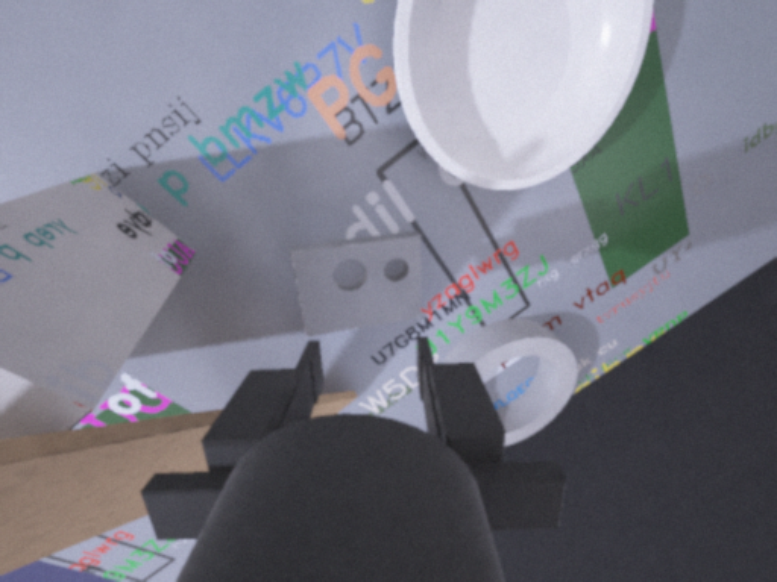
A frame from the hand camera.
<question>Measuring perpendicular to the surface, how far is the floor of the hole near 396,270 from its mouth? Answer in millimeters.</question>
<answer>8</answer>
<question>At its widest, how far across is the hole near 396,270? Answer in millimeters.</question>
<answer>15</answer>
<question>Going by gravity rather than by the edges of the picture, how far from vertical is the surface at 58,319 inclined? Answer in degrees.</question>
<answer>0</answer>
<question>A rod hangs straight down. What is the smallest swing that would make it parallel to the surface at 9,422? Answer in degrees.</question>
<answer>90</answer>
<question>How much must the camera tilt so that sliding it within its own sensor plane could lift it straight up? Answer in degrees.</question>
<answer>59</answer>
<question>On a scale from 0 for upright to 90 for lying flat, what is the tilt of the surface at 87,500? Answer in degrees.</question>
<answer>51</answer>
